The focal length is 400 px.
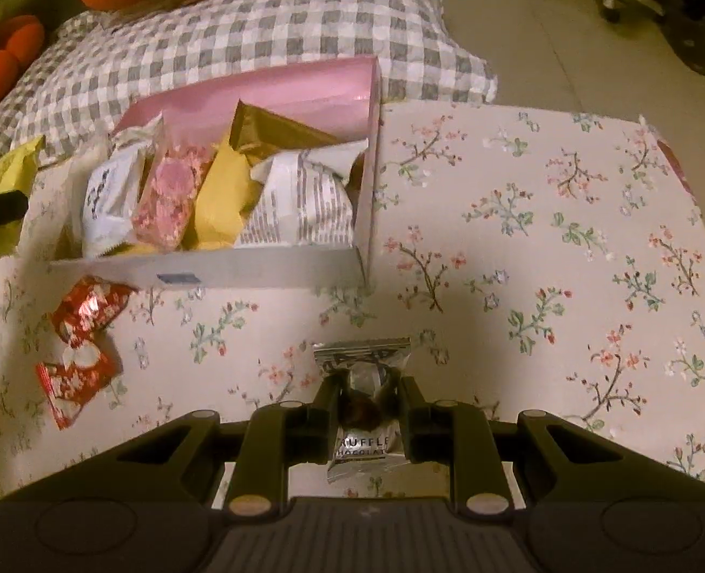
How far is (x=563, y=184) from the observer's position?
265 millimetres

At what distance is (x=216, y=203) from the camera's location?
0.790 ft

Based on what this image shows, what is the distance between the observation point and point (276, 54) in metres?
0.314

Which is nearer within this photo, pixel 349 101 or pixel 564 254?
pixel 564 254

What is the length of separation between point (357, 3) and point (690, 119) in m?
1.020

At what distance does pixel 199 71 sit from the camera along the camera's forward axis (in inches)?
12.85

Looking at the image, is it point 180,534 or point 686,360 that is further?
point 686,360

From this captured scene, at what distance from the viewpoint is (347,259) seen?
217 mm

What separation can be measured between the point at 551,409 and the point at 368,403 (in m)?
0.128

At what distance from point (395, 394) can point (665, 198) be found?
0.289 metres

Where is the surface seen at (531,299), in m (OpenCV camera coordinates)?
(0.108, 0.008, 0.228)

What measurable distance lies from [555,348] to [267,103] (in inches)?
12.29

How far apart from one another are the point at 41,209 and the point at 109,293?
21.5 cm

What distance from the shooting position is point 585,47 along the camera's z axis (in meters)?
0.892

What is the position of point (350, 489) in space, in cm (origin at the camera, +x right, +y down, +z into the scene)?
(-0.2, 10.6, 19.1)

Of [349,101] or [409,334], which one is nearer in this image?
[409,334]

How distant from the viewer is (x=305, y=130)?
260mm

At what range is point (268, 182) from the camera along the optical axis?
212 millimetres

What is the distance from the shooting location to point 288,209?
0.708 ft

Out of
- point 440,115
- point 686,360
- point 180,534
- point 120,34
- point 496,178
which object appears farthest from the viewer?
point 120,34

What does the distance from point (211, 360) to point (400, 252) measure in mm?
137

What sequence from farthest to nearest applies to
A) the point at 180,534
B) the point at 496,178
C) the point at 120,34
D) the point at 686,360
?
the point at 120,34, the point at 496,178, the point at 686,360, the point at 180,534

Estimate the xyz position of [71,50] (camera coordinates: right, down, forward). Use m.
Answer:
(-0.481, -0.401, 0.467)
